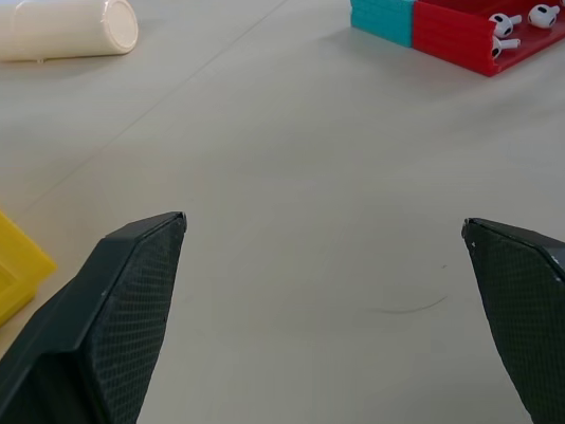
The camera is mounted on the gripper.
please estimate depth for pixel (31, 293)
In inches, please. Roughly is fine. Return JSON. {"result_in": 9}
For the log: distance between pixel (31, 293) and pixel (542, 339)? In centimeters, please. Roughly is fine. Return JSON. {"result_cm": 24}
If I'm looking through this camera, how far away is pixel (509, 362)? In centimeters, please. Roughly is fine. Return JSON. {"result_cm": 8}
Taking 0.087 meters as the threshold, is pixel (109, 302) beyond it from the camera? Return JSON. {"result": false}
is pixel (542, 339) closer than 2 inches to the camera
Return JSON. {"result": false}
